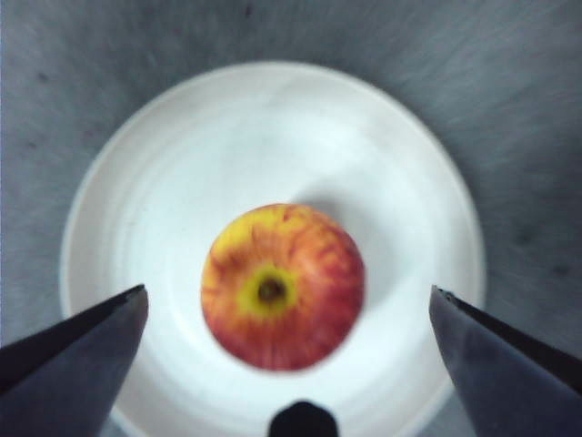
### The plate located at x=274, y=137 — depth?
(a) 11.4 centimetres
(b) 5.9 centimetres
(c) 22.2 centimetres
c

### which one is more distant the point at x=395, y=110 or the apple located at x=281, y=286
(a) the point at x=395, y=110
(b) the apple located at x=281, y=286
a

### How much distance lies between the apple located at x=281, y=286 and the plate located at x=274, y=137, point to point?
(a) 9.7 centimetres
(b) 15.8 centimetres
a

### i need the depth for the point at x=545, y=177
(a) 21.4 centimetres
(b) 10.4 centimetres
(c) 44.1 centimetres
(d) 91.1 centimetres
a

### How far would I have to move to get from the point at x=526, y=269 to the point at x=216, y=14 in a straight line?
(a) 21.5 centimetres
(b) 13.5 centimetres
a

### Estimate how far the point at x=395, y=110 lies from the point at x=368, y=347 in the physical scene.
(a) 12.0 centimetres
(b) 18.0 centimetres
a

